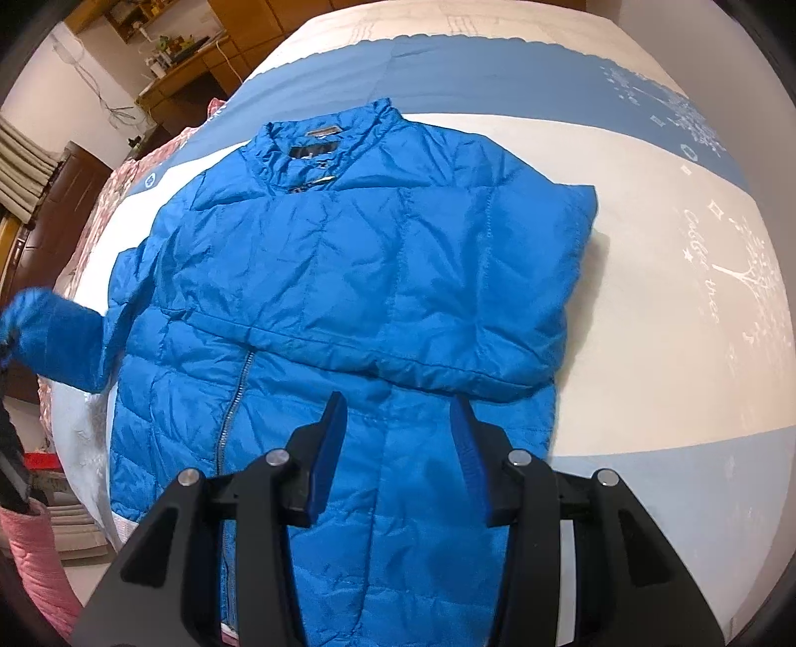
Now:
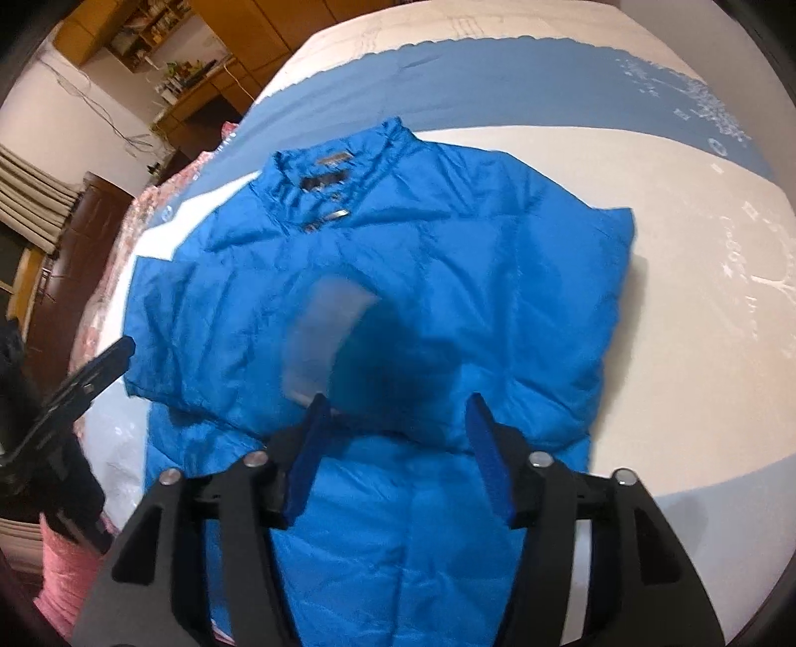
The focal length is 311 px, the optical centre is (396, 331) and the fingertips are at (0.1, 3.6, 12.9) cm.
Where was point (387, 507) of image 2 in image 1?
[360, 447]
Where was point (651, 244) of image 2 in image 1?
[613, 223]
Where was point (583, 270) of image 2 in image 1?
[548, 235]
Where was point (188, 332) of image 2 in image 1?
[166, 287]
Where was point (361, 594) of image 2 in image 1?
[332, 546]
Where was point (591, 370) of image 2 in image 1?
[554, 315]
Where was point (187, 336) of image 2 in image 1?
[164, 291]
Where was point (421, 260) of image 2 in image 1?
[400, 221]
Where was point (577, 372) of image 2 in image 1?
[541, 317]
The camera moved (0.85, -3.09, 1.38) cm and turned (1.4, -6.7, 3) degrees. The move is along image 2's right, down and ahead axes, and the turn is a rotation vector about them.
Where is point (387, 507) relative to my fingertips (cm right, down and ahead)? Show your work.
Same point in image 1: (360, 447)
Lens distortion: too large to triangulate
Estimated depth: about 17.1 cm
Right of the camera: about -0.5 cm
Down from the camera: about 10.9 cm
Offset = (right, down, depth) - fingertips = (-0.5, 10.9, 17.1) - (0.1, 3.6, 12.9) = (-0.6, 7.3, 4.2) cm
Between the fingers? no
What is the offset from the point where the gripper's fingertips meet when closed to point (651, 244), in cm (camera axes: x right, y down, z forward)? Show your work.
Same point in image 1: (613, 223)
Lens distortion: too large to triangulate
Estimated depth: about 17.7 cm
Right of the camera: about 20.3 cm
Down from the camera: about -6.9 cm
Offset = (right, down, depth) - fingertips = (20.3, -6.9, 17.7) - (0.1, 3.6, 12.9) = (20.2, -10.5, 4.8) cm
Between the fingers? no
